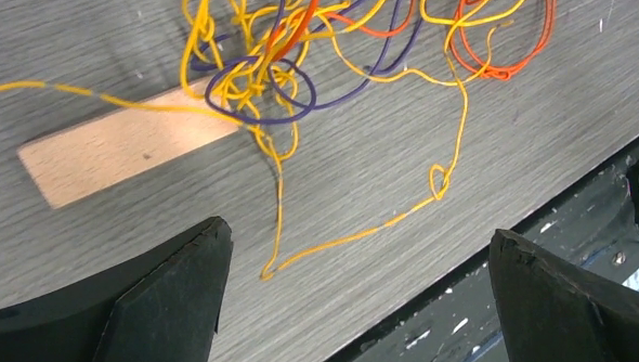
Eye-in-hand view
- How far away does point column 562, row 192 sit from the point where this was shot? Report lengths in inches. Reply in plain English.
- Close to 12.6 in.
- Which lies at a shorter distance from the camera: point column 194, row 106 or point column 341, row 262? Reply in plain English.
- The nearer one is point column 194, row 106.
- So how far away from us is point column 549, row 115 in this picture? Report lengths in inches. Reply in plain English.
- Point column 549, row 115 sits about 11.5 in away.
- Point column 138, row 173 is less than 4 in from camera, true? Return a boolean.
- False
